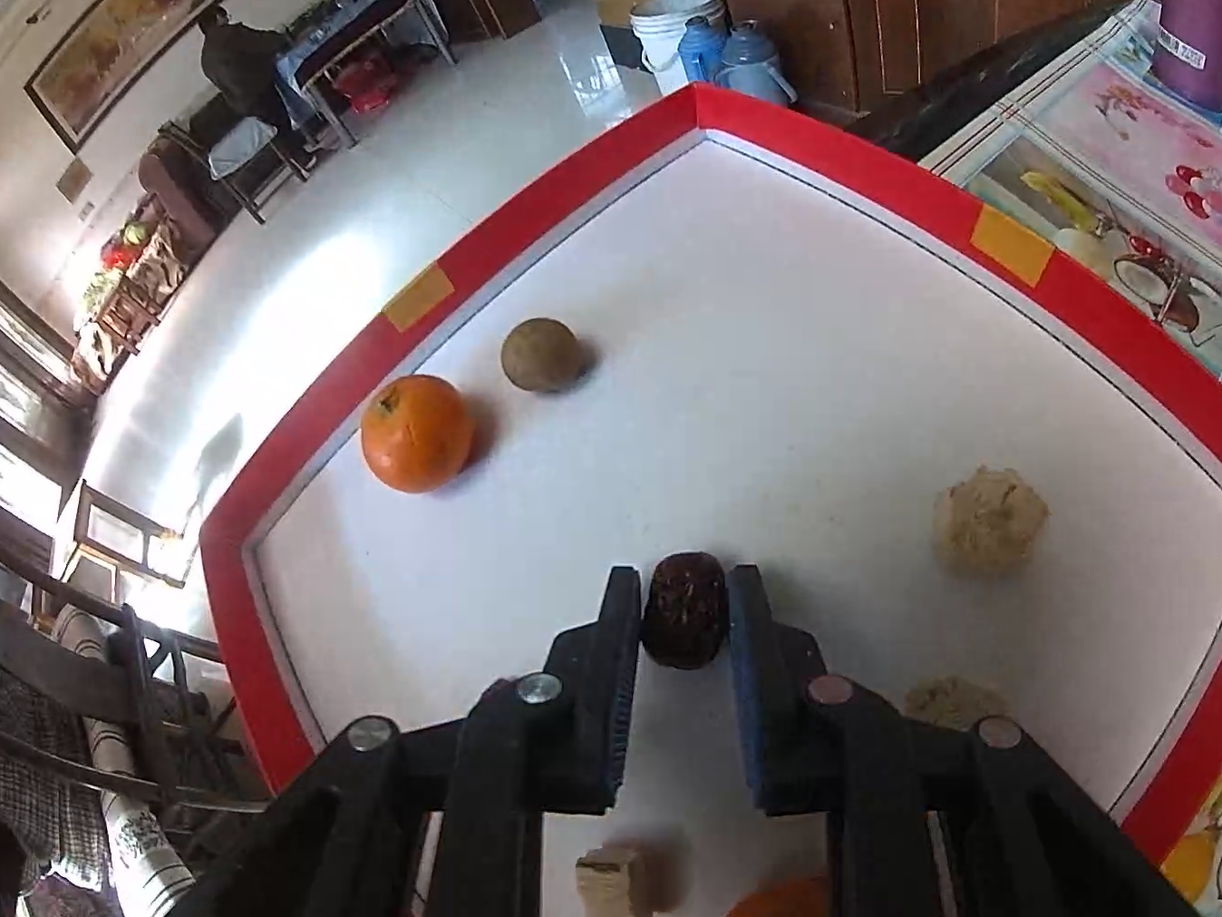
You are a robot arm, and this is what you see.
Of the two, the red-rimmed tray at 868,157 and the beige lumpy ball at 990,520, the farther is the red-rimmed tray.
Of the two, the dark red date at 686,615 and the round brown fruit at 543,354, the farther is the round brown fruit.
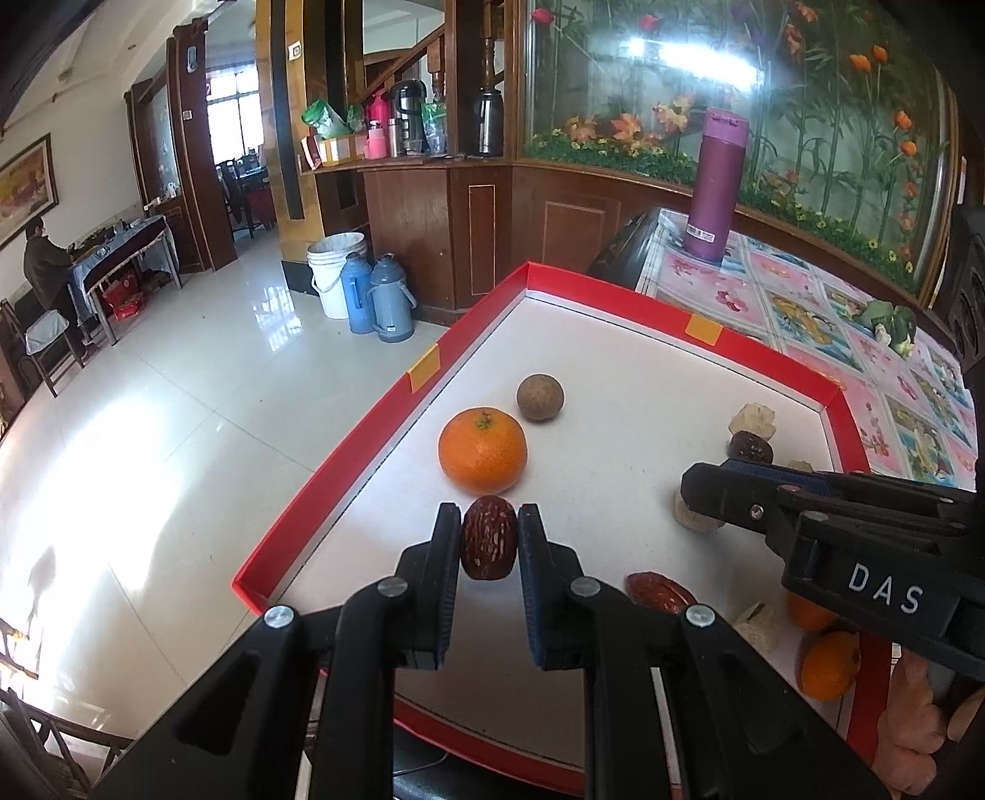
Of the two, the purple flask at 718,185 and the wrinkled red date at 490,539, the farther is the purple flask.
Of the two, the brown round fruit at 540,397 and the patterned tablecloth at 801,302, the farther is the patterned tablecloth.
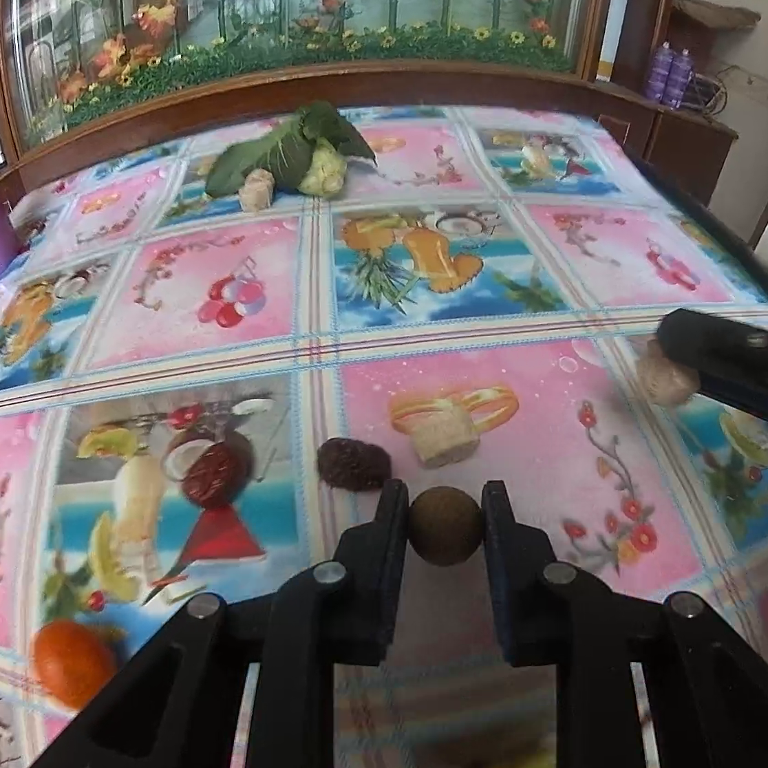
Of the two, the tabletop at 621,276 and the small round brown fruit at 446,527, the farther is the tabletop.
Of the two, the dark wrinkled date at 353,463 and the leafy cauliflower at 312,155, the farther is the leafy cauliflower.
